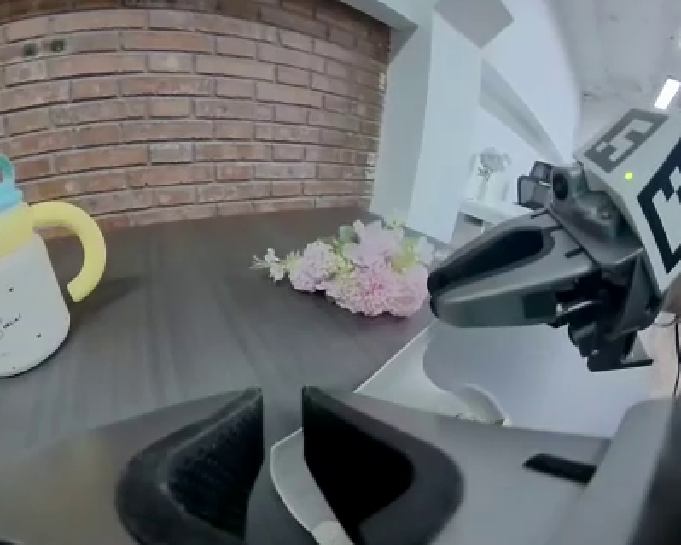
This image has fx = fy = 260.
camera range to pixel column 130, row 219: 52 cm.
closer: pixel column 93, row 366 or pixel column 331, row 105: Pixel column 93, row 366.
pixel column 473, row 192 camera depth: 158 cm.
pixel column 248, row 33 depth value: 51 cm.
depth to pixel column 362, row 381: 22 cm.
